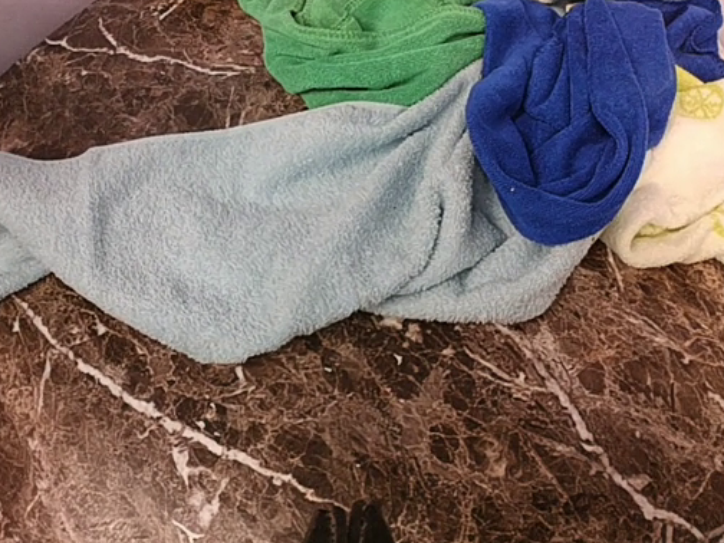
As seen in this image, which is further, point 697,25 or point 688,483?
point 697,25

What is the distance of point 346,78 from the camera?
0.295 metres

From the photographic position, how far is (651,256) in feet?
0.793

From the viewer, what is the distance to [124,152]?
269 millimetres

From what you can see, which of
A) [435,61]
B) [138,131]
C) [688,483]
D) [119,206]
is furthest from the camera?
[138,131]

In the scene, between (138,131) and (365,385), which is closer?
(365,385)

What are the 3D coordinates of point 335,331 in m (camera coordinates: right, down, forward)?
(-0.014, 0.031, 0.252)

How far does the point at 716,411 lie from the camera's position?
214mm

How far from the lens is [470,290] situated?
24.5cm

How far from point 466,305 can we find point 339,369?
7.1 centimetres

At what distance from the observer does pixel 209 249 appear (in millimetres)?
258

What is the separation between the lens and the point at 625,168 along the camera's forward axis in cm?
22.1

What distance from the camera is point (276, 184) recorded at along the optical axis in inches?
10.98

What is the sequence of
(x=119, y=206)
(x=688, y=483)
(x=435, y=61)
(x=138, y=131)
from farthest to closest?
1. (x=138, y=131)
2. (x=435, y=61)
3. (x=119, y=206)
4. (x=688, y=483)

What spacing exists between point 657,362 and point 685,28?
238 mm

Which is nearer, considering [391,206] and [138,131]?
[391,206]

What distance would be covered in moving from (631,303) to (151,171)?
28.8cm

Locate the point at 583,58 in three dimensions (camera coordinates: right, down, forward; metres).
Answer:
(0.128, -0.122, 0.246)

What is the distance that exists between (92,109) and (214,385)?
0.266m

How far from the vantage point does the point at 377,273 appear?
9.54 inches

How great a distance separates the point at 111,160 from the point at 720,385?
1.234 ft

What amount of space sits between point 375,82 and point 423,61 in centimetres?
3.3

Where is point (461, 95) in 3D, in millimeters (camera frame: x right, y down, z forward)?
(63, -109, 289)
